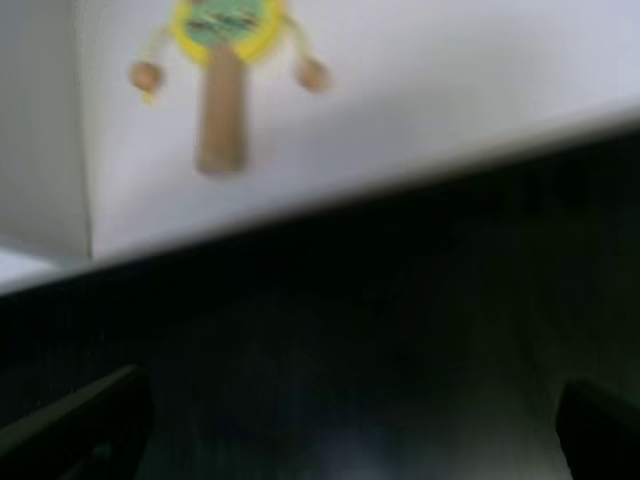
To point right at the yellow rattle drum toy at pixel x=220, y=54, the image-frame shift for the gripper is up.
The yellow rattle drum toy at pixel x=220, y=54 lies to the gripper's left.
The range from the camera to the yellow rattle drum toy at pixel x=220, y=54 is one hundred ninety-five millimetres.
